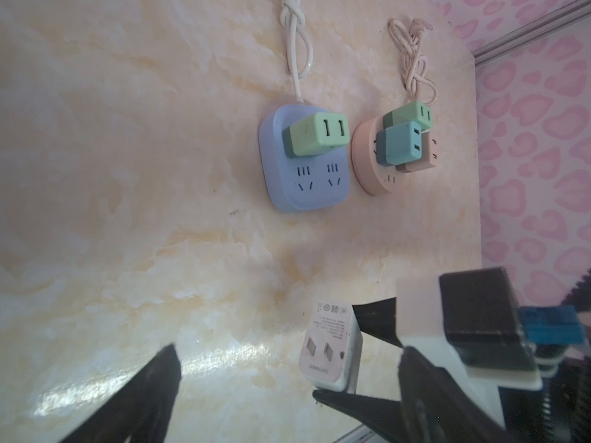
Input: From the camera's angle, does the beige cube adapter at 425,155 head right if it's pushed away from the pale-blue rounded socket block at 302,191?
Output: yes
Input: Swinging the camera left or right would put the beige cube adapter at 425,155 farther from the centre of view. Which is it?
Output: left
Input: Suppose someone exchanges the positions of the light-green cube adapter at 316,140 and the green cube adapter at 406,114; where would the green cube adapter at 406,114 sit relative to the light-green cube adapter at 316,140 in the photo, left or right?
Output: left
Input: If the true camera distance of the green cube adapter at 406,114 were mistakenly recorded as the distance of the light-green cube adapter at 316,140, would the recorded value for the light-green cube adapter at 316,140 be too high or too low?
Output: too high
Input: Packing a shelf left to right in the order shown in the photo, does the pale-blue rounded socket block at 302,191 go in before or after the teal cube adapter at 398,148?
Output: before
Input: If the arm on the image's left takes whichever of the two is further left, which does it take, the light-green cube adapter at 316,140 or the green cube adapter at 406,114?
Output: the light-green cube adapter
